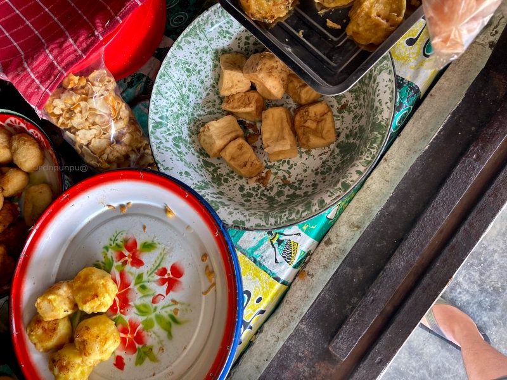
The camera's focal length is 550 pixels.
Taking depth into account, what's the distance between the yellow fried potato fritter located at (96, 339) and the green speckled enamel bowl located at (291, 175)? Measure in centimeters.
31.1 cm

Taking depth into account, what's the distance between the golden fried tofu located at (278, 133) and the clear plastic bag located at (98, 120)? Measure in centimeters.
22.3 cm

Is the green speckled enamel bowl located at (291, 175) small enough across to fit a 15 cm opening? (yes/no)
No

